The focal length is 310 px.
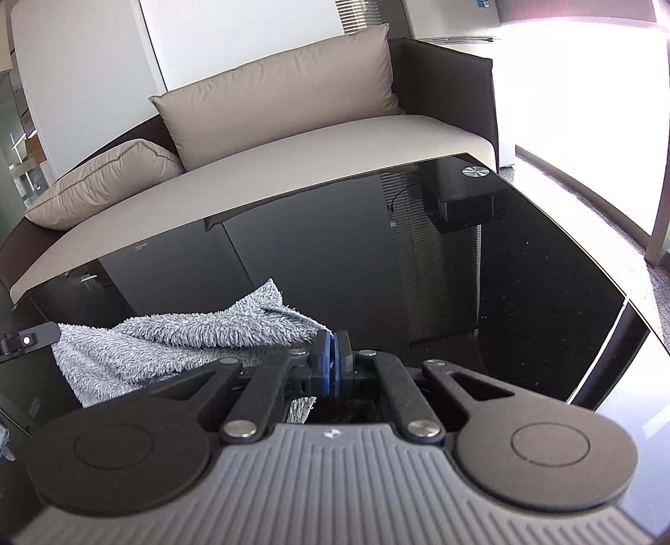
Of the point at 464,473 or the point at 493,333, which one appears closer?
the point at 464,473

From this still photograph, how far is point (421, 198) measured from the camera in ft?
1.16

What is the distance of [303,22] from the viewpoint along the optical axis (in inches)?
42.47

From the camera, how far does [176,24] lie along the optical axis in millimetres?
1024

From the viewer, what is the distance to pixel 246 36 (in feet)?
3.61

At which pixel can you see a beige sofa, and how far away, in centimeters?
(293, 159), 78.7 centimeters

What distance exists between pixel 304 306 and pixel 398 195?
20.1cm

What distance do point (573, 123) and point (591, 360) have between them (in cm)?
124.1

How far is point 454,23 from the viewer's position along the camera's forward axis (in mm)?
973

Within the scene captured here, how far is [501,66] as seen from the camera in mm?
1080

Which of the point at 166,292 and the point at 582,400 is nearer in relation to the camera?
the point at 582,400

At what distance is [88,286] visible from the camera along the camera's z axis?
440 millimetres

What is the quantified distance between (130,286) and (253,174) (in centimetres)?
49.0

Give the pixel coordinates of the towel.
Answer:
[168,339]

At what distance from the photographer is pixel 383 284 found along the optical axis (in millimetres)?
252

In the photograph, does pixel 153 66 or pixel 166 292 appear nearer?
pixel 166 292

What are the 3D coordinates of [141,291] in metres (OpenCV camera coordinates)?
(-0.255, 0.033, 0.359)

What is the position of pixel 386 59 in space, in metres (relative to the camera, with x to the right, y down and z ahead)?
(0.204, -0.776, 0.972)

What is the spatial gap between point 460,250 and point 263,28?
4.641 ft
